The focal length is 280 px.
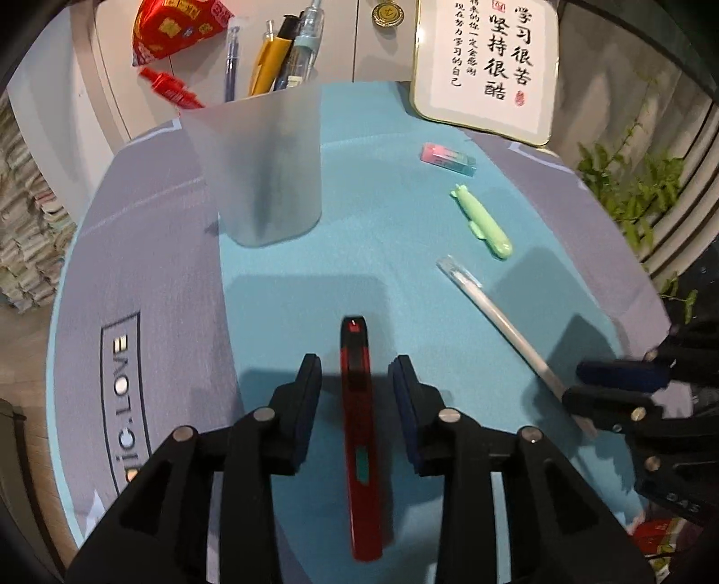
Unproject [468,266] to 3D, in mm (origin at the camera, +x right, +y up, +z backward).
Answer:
(67, 17, -163)

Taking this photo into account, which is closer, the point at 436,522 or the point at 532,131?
the point at 436,522

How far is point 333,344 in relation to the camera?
13.4 cm

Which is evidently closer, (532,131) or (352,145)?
(352,145)

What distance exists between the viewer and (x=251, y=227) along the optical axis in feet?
0.474

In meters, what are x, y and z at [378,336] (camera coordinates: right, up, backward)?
(0.009, -0.022, -0.138)

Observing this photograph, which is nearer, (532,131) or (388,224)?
(388,224)

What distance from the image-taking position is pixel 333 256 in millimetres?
159

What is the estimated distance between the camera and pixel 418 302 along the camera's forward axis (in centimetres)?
14.9

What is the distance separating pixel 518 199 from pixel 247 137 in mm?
217

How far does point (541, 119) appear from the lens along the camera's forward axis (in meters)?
0.240

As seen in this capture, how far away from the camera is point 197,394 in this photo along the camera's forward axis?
4.49 inches

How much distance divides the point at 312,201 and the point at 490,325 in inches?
4.95

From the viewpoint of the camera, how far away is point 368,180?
0.641ft

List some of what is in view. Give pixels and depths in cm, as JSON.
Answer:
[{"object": "round table", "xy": [148, 252], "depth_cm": 15.2}, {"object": "eraser", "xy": [447, 159], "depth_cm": 20.6}, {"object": "green cutter", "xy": [482, 220], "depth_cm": 17.3}, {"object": "frosted pen cup", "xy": [261, 166], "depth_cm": 11.4}, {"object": "red utility knife", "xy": [360, 431], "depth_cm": 10.8}, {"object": "red pen", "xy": [360, 404], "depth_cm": 11.4}]

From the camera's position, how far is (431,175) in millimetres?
205

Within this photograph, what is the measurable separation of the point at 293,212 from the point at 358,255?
4.6 centimetres

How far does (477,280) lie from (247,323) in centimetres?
13.5
